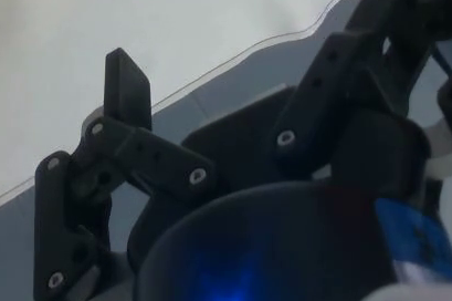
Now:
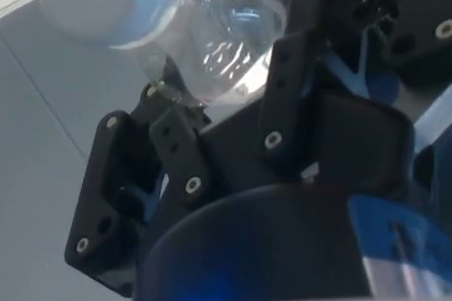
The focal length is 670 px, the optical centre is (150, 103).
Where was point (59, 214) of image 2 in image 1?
hidden
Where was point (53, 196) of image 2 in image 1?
hidden
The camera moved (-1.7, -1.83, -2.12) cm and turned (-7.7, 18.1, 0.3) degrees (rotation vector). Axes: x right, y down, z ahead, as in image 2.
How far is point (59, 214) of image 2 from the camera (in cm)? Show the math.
Match in image 1: hidden, so can't triangulate
Estimated depth ~ 113.8 cm
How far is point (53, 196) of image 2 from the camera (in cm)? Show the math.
Match in image 1: hidden, so can't triangulate
Estimated depth ~ 114.3 cm
